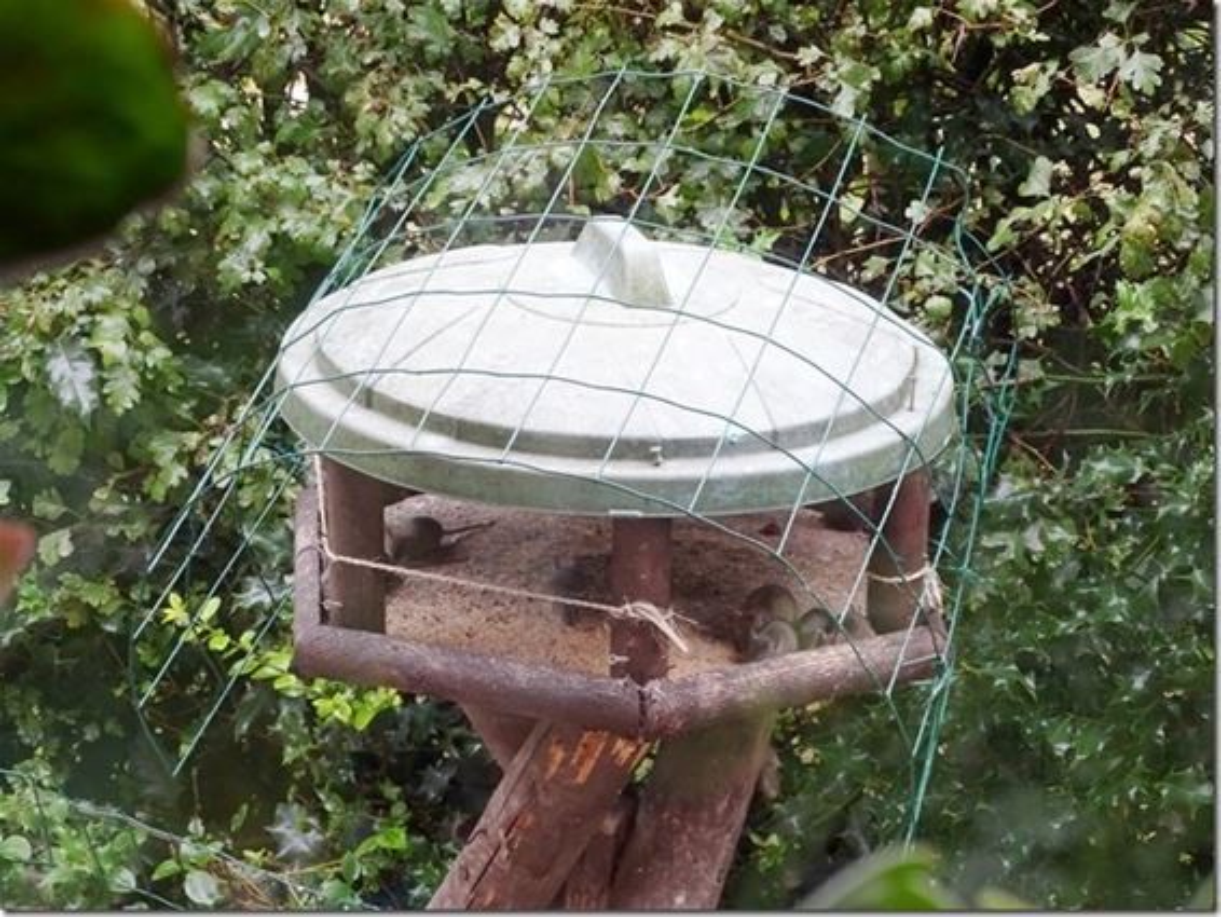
Width of the mouse near 423,540 please. Somewhere near 0.04 m.
